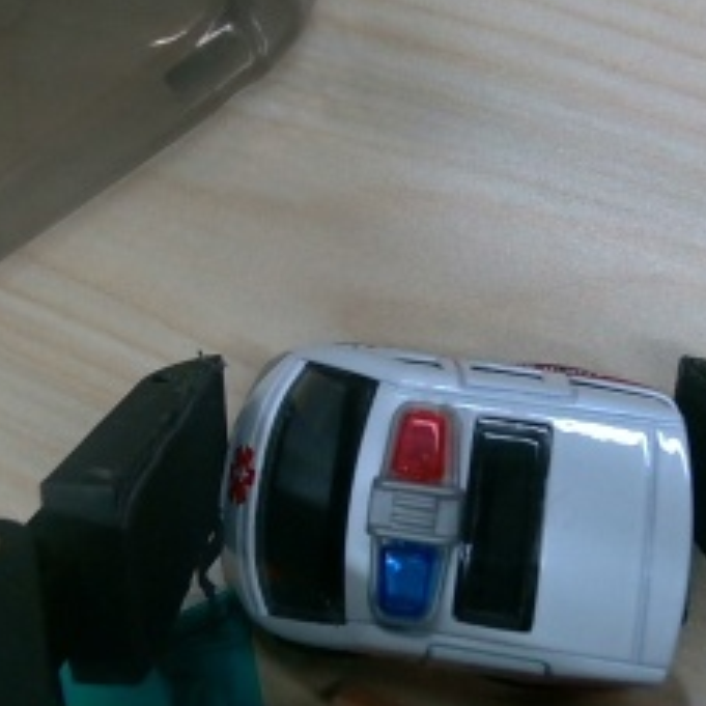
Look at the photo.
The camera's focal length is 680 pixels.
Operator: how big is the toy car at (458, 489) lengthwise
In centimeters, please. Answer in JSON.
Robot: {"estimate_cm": 5.0}
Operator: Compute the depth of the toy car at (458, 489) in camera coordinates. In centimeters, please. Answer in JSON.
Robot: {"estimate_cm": 6.7}
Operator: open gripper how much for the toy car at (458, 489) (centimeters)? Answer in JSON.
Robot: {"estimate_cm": 3.1}
